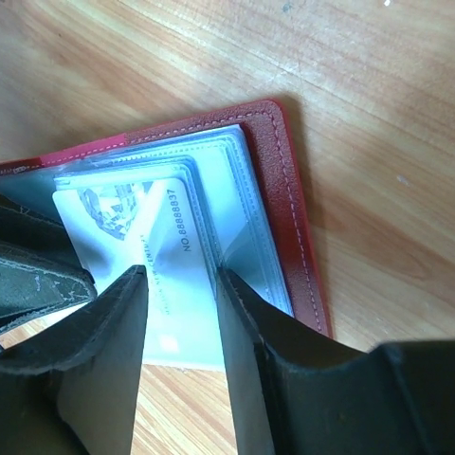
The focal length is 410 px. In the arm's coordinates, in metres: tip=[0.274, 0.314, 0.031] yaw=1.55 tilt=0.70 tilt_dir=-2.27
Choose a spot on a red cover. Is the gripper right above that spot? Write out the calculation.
Red cover: pixel (258, 116)
Going straight down, the gripper lands at: (178, 269)
Gap right in the image: about 0.024 m
Gap up in the image: about 0.058 m
Image right, in the arm's axes = (cos(yaw), sin(yaw)) = (cos(1.55), sin(1.55)) = (0.021, 1.000)
Image up, in the arm's axes = (-sin(yaw), cos(yaw)) = (-1.000, 0.021)
Move = gap right * image right + gap up * image up = 0.024 * (0.021, 1.000) + 0.058 * (-1.000, 0.021) = (-0.057, 0.025) m
Target = tip + move = (0.274, 0.314) + (-0.057, 0.025) = (0.217, 0.339) m
Length of the move = sqrt((-0.057)^2 + 0.025^2) = 0.062 m
Lined up (within 0.02 m)? 0.062 >= 0.02, so no
